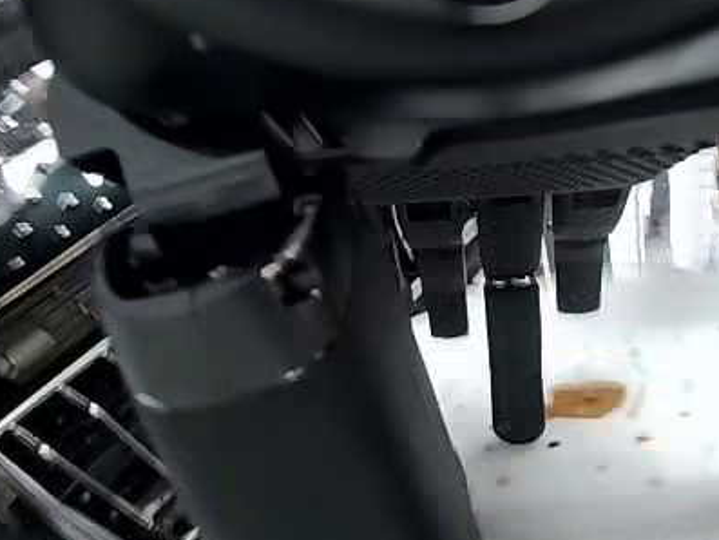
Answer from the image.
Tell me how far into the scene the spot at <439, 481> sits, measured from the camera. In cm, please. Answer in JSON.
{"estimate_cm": 6.3}

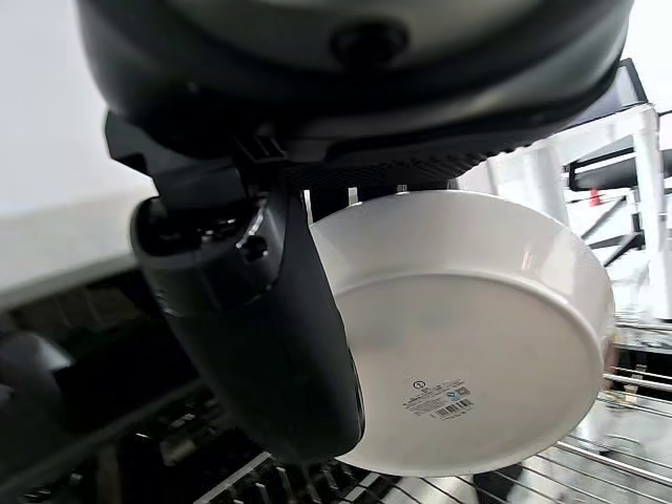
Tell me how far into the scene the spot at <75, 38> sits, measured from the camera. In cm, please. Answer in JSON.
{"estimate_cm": 20.0}

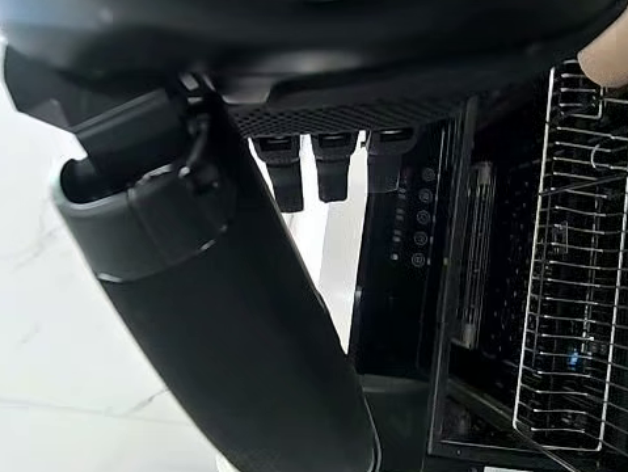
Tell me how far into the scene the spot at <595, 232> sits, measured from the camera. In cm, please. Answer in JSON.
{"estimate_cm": 46.2}

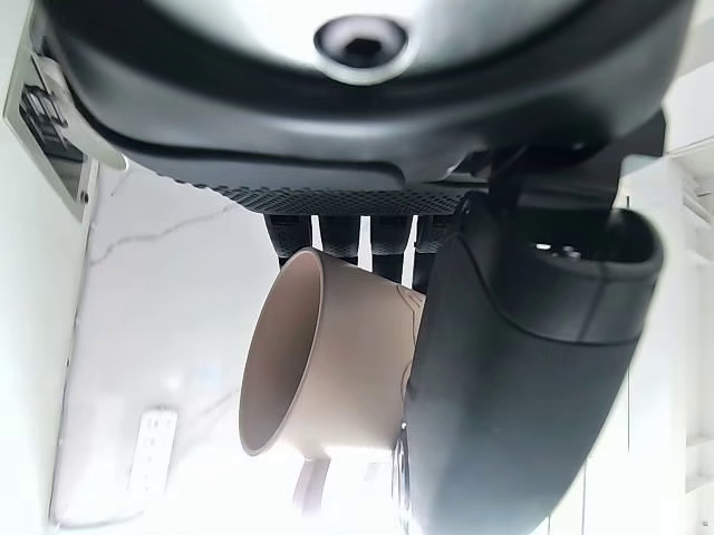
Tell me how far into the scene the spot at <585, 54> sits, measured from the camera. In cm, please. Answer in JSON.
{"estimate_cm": 4.2}

